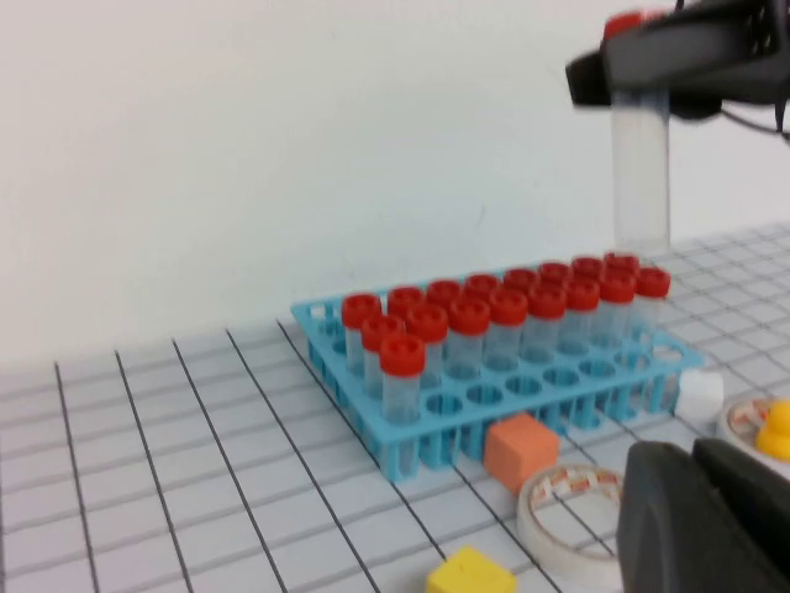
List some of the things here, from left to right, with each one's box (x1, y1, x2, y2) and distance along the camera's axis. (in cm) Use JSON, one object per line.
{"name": "blue tube rack", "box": [291, 296, 704, 482], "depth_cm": 54.8}
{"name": "white plastic object", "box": [344, 327, 364, 374], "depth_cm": 53.2}
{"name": "white plastic object", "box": [383, 373, 420, 425], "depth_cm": 47.7}
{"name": "white plastic object", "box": [446, 331, 484, 379], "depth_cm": 52.9}
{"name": "orange block", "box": [484, 414, 559, 495], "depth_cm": 49.7}
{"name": "white plastic object", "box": [484, 322, 523, 371], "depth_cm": 54.2}
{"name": "white tape roll", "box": [517, 465, 623, 591], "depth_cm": 43.4}
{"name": "white plastic object", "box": [521, 315, 562, 362], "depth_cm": 55.6}
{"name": "white plastic object", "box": [675, 369, 725, 423], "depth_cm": 58.1}
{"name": "white tape roll", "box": [717, 398, 790, 479], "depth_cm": 56.4}

